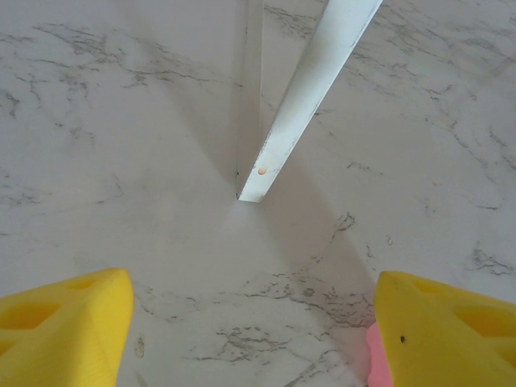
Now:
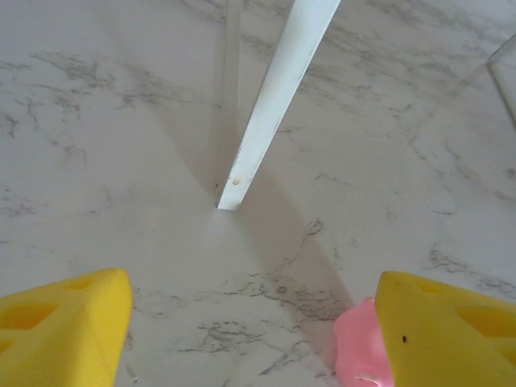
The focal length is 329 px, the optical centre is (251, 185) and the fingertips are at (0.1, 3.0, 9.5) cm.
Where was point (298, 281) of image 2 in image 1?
[327, 283]
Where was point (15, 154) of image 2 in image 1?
[16, 136]
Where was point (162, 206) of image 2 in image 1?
[178, 197]
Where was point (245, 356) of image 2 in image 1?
[269, 366]
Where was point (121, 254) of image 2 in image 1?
[131, 249]
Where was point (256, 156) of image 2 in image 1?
[287, 143]
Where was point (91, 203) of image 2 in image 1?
[99, 193]
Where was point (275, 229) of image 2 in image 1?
[302, 224]
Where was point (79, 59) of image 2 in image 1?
[87, 32]
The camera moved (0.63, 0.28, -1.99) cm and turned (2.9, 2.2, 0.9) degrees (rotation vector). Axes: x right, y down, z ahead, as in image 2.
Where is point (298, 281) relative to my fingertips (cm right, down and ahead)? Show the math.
In image 1: (327, 283)
Lens distortion: small
Without the rotation = (327, 283) rotated by (-2.9, -2.2, -0.9) degrees = (317, 299)
Parallax in x = 317 - 298 = 19 px
Pixels from centre = 317 - 251 = 66 px
Depth = (focal length * move right - pixels from centre * move ahead) / parallax = (329 * 0.63 - 66 * (-1.99)) / 19 = (207.27 - (-131.34)) / 19 = 338.61 / 19 = 17.8 cm
Right of the camera = (x - centre x) * depth / focal length = (298 - 251) * 17.8 / 329 = 2.5 cm
Down from the camera = (y - centre y) * depth / focal length = (281 - 185) * 17.8 / 329 = 5.2 cm
From the fingertips = (right, down, depth) - fingertips = (2.5, 5.2, 17.8) - (0.1, 3.0, 9.5) = (2.4, 2.2, 8.3) cm
Would the fingertips close on that exact spot? no
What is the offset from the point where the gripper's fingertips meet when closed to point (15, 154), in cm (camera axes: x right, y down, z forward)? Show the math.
In image 1: (16, 136)
Lens distortion: small
Without the rotation = (16, 136) rotated by (-2.9, -2.2, -0.9) degrees = (-3, 156)
Parallax in x = -3 - 15 = -18 px
Pixels from centre = -3 - 251 = -254 px
Depth = (focal length * move right - pixels from centre * move ahead) / parallax = (329 * 0.63 - (-254) * (-1.99)) / (-18) = (207.27 - 505.46) / (-18) = -298.19 / (-18) = 16.6 cm
Right of the camera ≈ -12.1 cm
Down from the camera ≈ -1.6 cm
From the fingertips = (right, down, depth) - fingertips = (-12.1, -1.6, 16.6) - (0.1, 3.0, 9.5) = (-12.2, -4.6, 7.1) cm
Would the fingertips close on that exact spot? no
